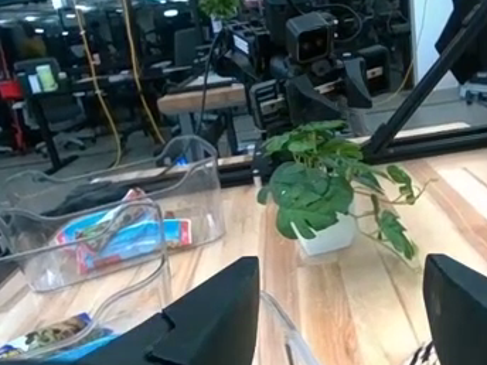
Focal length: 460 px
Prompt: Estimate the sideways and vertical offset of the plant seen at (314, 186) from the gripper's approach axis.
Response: left: 1 mm, down: 86 mm

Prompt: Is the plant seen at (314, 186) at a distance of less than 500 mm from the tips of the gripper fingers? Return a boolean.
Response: true

